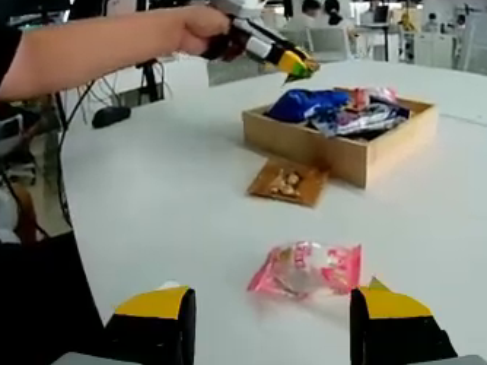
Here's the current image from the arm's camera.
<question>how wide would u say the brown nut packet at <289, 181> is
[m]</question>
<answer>0.070 metres</answer>
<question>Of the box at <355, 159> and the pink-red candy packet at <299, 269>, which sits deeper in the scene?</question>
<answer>the box</answer>
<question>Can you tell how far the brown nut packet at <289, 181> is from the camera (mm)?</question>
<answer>305 millimetres</answer>
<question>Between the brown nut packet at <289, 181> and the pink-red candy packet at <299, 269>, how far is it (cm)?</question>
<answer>13.5 centimetres</answer>
